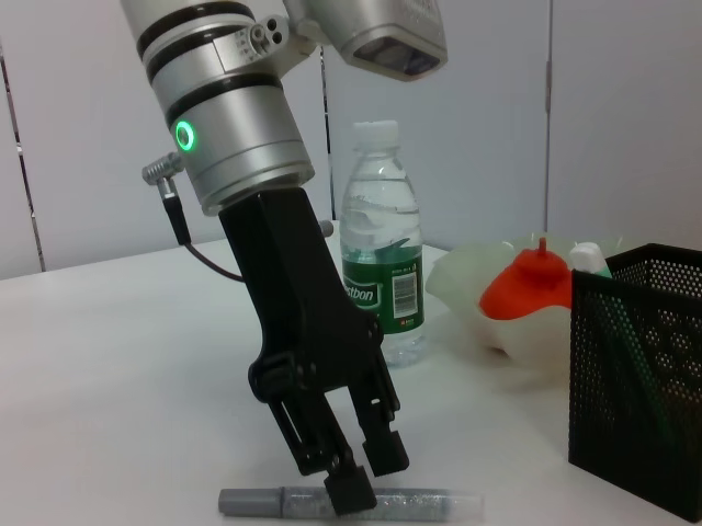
Which sits further from the lens, the orange located at (525, 287) or the surface at (183, 145)?
Answer: orange located at (525, 287)
Which sits further from the lens, the bottle located at (377, 251) or the surface at (478, 267)?
Answer: surface at (478, 267)
Which sits further from the lens, the surface at (590, 397) or the surface at (274, 205)?
Answer: surface at (590, 397)
Which sits further from the lens, the surface at (580, 199) or the surface at (105, 81)?
Answer: surface at (105, 81)
Is distance camera to the surface at (38, 243) smaller than 20 inches? (yes/no)
Answer: no
Please determine how far apart the orange located at (525, 287) and the bottle located at (377, 251) are. (Unit: inches) Number only.
Answer: 4.6
how far the surface at (183, 145) from the surface at (38, 243)
(Unit: inches) Number only.
Answer: 24.8
Not the pixel distance, the real one: how far is the surface at (274, 205) from the surface at (478, 267) (inches)? Number only.
Answer: 12.9
